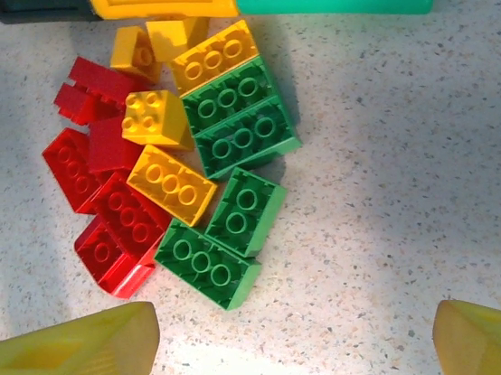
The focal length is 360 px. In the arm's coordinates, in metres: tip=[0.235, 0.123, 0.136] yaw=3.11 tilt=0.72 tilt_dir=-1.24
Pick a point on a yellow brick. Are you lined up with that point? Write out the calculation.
Yellow brick: pixel (155, 120)
Spot straight below the gripper: (357, 285)
Gap right in the picture ≈ -0.118 m
Gap up in the picture ≈ 0.104 m
Picture right, in the arm's axes = (cos(yaw), sin(yaw)) = (cos(3.11), sin(3.11)) = (-1.000, 0.032)
Picture up, in the arm's axes = (-sin(yaw), cos(yaw)) = (-0.032, -1.000)
Move = gap right × picture right + gap up × picture up = -0.118 × (-1.000, 0.032) + 0.104 × (-0.032, -1.000) = (0.115, -0.108) m
New position = tip + move = (0.235, 0.123) + (0.115, -0.108) = (0.350, 0.015) m
Length of the move = √(0.115² + (-0.108)²) = 0.158 m
Lined up (within 0.02 m)? 0.158 ≥ 0.02, so no
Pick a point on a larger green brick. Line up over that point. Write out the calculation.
Larger green brick: pixel (225, 276)
Spot straight below the gripper: (357, 285)
Gap right in the picture ≈ -0.080 m
Gap up in the picture ≈ 0.005 m
Picture right, in the arm's axes = (cos(yaw), sin(yaw)) = (cos(3.11), sin(3.11)) = (-1.000, 0.032)
Picture up, in the arm's axes = (-sin(yaw), cos(yaw)) = (-0.032, -1.000)
Move = gap right × picture right + gap up × picture up = -0.080 × (-1.000, 0.032) + 0.005 × (-0.032, -1.000) = (0.080, -0.008) m
New position = tip + move = (0.235, 0.123) + (0.080, -0.008) = (0.315, 0.115) m
Length of the move = √(0.080² + (-0.008)²) = 0.080 m
Lined up before moving (within 0.02 m)? 0.080 ≥ 0.02, so no
